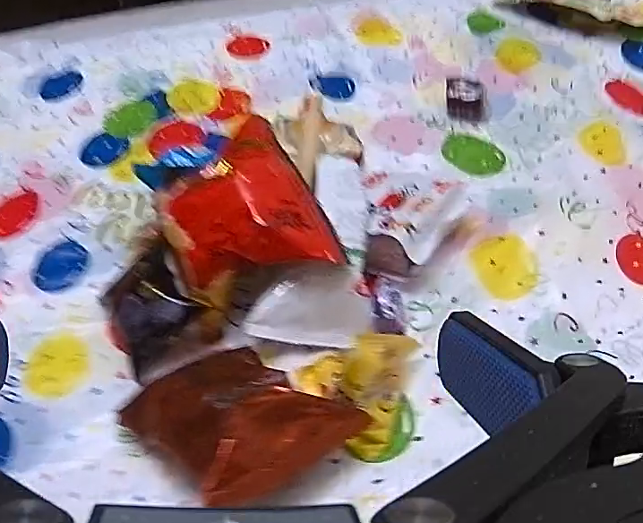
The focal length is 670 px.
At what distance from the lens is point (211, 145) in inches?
19.51

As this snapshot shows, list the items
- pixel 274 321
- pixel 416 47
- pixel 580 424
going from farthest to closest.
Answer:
pixel 416 47 > pixel 274 321 > pixel 580 424

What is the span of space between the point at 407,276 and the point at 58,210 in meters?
0.243

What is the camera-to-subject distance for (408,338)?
0.338 m

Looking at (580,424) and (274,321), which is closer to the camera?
(580,424)

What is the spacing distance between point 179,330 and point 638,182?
0.324 metres

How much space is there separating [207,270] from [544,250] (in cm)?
20.3

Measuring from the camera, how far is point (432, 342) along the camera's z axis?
364 millimetres

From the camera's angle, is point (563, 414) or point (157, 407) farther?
point (157, 407)

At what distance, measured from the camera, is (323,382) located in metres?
0.334

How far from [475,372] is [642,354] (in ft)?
0.919

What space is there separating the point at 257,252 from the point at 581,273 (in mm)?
197

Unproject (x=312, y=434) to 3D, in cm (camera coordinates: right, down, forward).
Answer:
(-0.3, 7.6, 28.7)

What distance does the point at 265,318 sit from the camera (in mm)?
353

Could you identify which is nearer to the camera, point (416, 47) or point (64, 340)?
point (64, 340)

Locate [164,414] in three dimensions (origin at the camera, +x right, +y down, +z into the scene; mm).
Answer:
(-69, 70, 293)

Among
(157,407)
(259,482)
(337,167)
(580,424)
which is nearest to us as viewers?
(580,424)

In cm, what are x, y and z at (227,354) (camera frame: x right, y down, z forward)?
(-4.6, 4.7, 33.2)

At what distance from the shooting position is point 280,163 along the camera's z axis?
370mm

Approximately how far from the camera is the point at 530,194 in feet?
1.430

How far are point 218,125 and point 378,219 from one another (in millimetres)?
190

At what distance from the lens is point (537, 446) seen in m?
0.075

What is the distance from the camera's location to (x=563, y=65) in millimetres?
532
